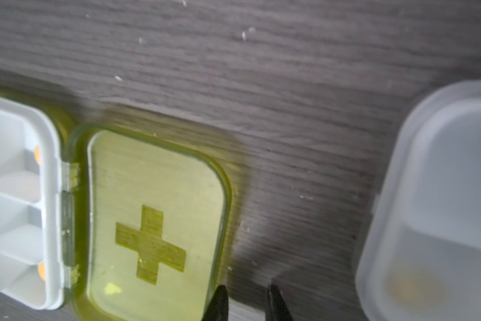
Operator: Where do I need to move, side to side and up and down, to be pointing at the green lid at x=154, y=222? A rough figure will do.
Robot: 2 inches left and 1 inch up.
Operator: if the hand moves 1.8 inches straight ahead, does it still fall short of the green lid at x=154, y=222
Answer yes or no.
Robot: No.
